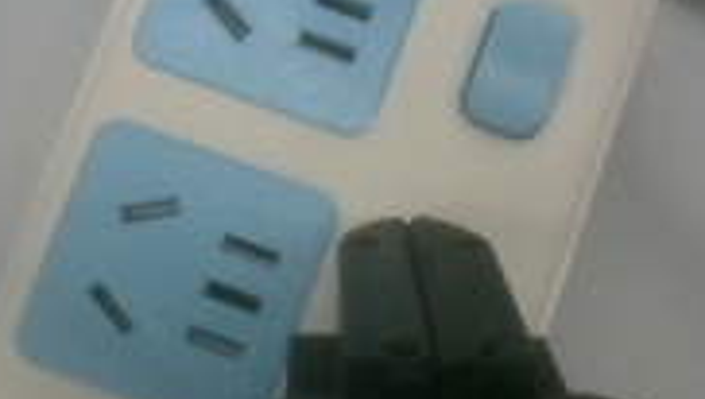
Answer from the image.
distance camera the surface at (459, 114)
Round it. 12cm.
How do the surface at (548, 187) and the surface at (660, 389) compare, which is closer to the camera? The surface at (548, 187).
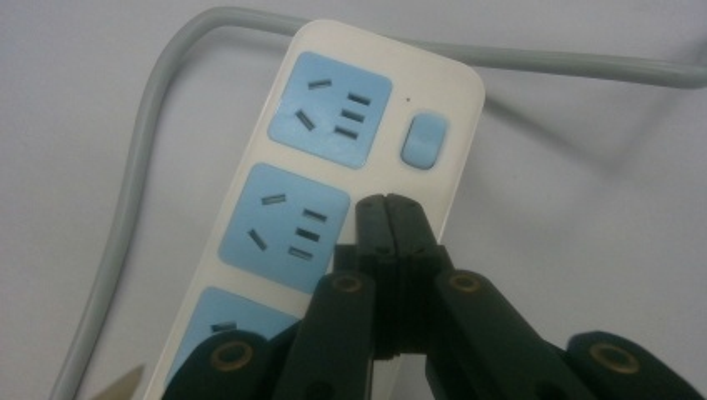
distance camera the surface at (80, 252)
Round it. 15cm.
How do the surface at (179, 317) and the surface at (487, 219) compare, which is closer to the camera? The surface at (179, 317).
